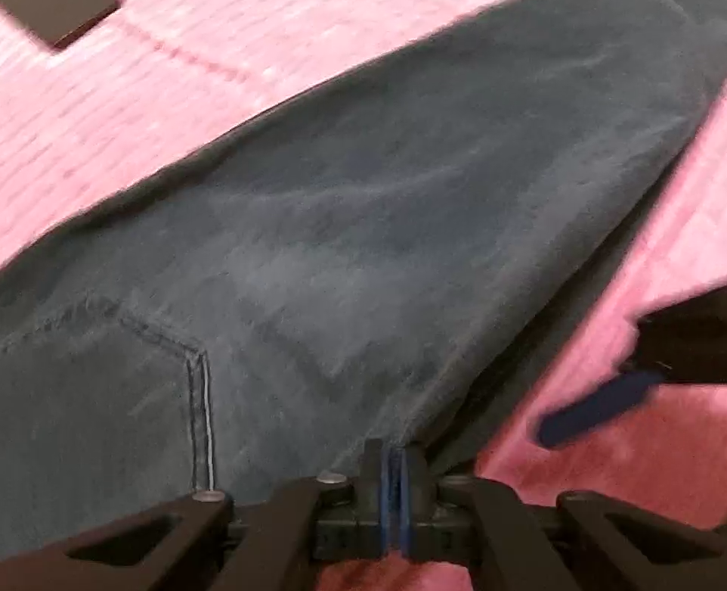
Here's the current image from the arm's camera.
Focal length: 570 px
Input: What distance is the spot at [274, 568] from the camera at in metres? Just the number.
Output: 0.069
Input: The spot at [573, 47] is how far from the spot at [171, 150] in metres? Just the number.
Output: 0.282
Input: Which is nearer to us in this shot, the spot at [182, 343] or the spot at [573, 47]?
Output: spot at [182, 343]
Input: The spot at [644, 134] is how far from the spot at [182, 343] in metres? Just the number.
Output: 0.304
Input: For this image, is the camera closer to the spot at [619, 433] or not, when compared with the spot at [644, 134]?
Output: yes
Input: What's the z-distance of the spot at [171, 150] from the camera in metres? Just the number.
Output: 0.302
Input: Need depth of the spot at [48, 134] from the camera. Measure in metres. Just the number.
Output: 0.308
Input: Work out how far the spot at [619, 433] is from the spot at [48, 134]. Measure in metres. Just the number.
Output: 0.366
